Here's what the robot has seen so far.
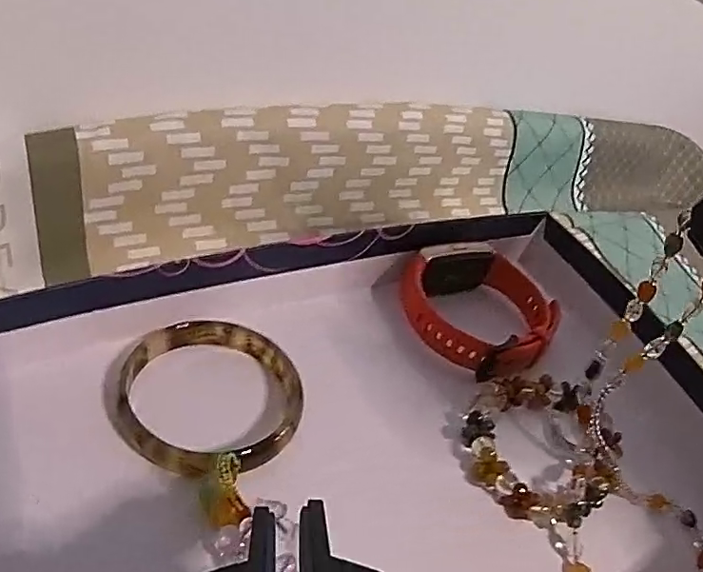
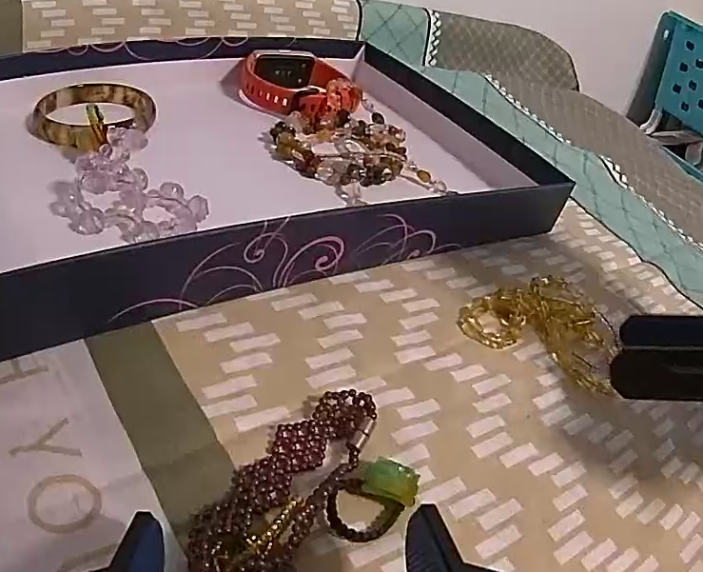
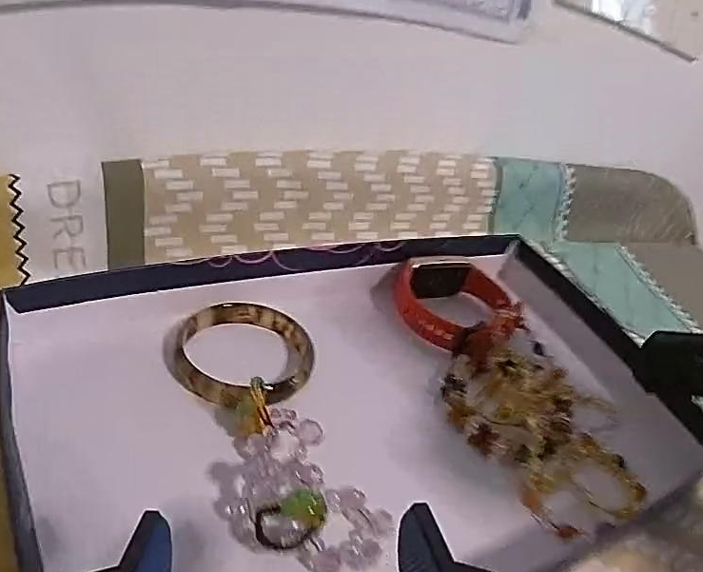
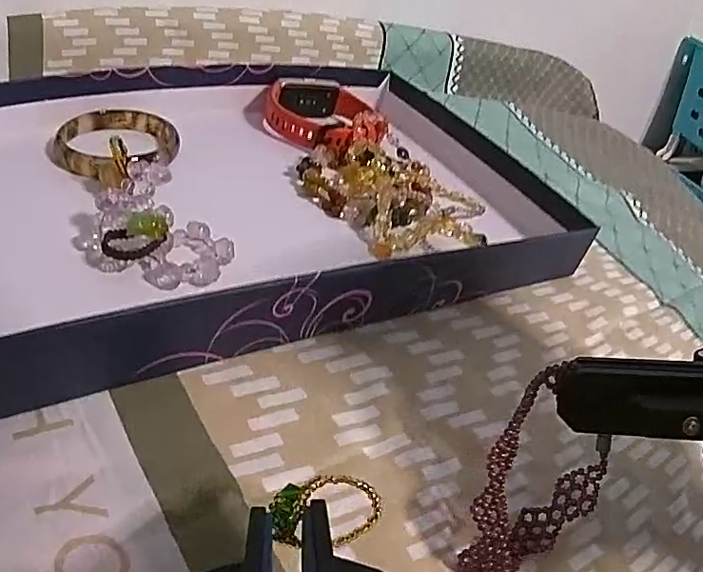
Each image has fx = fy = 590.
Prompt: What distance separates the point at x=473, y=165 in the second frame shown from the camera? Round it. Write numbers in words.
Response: Thirteen inches

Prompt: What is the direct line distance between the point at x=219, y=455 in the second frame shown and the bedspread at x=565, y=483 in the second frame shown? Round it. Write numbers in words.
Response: Four inches

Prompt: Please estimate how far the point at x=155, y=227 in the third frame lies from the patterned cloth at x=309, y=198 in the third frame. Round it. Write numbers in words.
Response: Four inches

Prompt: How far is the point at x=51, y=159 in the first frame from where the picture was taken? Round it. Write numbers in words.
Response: Nine inches

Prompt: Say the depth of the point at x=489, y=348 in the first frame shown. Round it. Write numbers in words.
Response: Nine inches

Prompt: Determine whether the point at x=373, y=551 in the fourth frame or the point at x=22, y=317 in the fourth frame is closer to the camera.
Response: The point at x=373, y=551 in the fourth frame

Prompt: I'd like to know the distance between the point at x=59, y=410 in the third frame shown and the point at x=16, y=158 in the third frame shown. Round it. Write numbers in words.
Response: Six inches

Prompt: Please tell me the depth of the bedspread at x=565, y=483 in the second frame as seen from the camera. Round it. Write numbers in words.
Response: Seven inches

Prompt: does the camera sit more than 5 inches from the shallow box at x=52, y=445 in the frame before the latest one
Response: Yep

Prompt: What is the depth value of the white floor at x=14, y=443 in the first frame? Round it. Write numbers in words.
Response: Six inches

